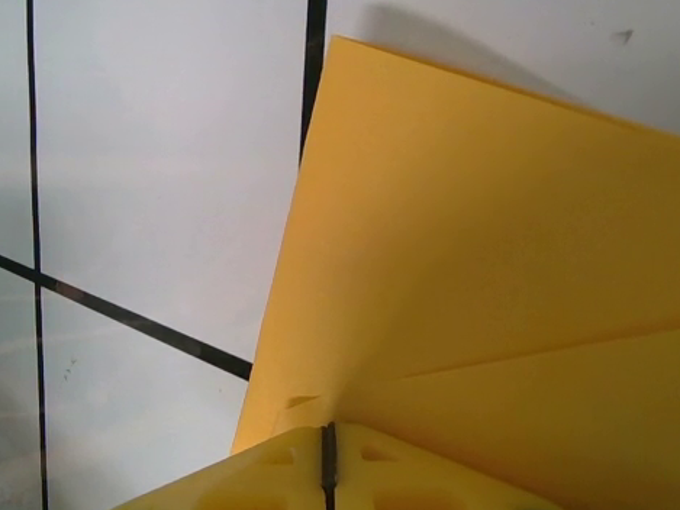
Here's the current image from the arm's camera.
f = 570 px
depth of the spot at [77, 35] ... 0.132 metres
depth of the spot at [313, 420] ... 0.094 metres
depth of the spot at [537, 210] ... 0.069 metres
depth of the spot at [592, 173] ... 0.065 metres
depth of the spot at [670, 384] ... 0.063 metres
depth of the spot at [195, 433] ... 0.121 metres
